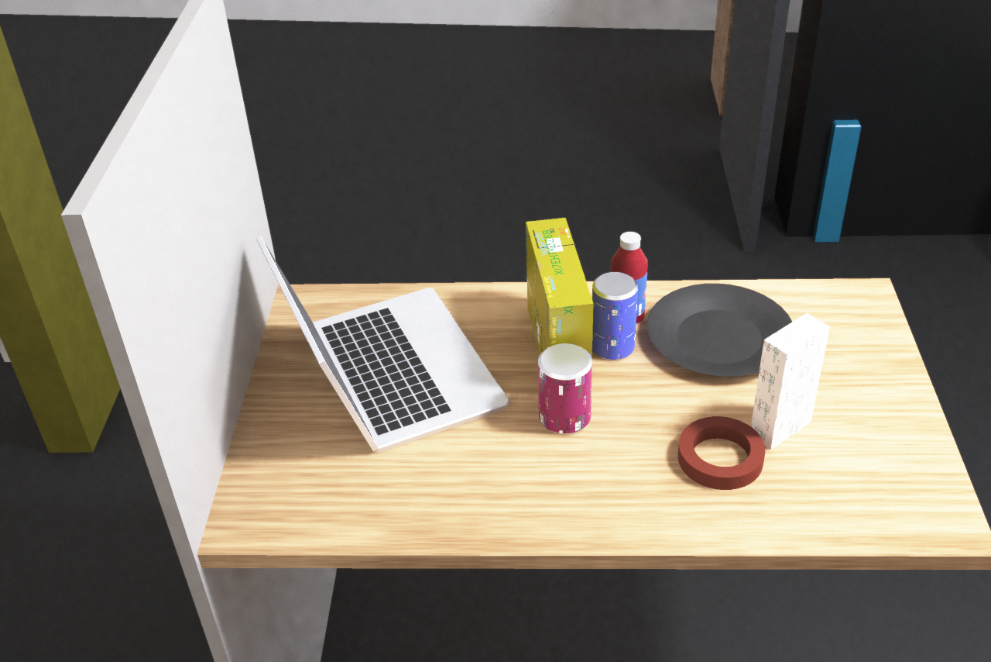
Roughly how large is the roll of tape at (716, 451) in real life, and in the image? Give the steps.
Real span ≈ 11.3 cm
Edge pixels: (678, 448), (764, 457)
Span in pixels = √((764 − 678)² + (457 − 448)²) = 86 px
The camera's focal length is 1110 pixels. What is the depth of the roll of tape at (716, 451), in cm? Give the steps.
Depth = focal length × real span ÷ span in pixels = 1110 × 11.3 ÷ 86 = 145.8 cm
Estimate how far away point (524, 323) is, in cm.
174.1
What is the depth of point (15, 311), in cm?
234.4
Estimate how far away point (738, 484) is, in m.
1.46
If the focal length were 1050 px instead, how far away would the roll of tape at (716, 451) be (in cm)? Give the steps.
Depth = focal length × real span ÷ span in pixels = 1050 × 11.3 ÷ 86 = 138.0 cm
